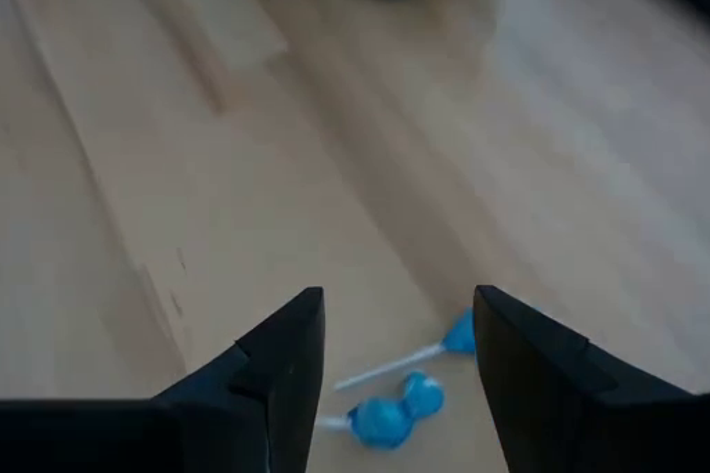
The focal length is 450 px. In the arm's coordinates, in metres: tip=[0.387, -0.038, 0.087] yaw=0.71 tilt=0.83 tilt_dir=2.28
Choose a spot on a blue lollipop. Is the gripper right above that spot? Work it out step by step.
Blue lollipop: pixel (379, 422)
Spot straight below the gripper: (369, 369)
Gap right in the picture ~ 0.002 m
Gap up in the picture ~ -0.022 m
Picture right, in the arm's axes = (cos(yaw), sin(yaw)) = (cos(0.71), sin(0.71)) = (0.758, 0.652)
Picture up, in the arm's axes = (-sin(yaw), cos(yaw)) = (-0.652, 0.758)
Move = gap right * picture right + gap up * picture up = 0.002 * (0.758, 0.652) + (-0.022) * (-0.652, 0.758) = (0.016, -0.015) m
New position = tip + move = (0.387, -0.038) + (0.016, -0.015) = (0.403, -0.053) m
Distance to move = sqrt(0.016**2 + (-0.015)**2) = 0.022 m
Lined up (within 0.02 m)? 0.022 >= 0.02, so no
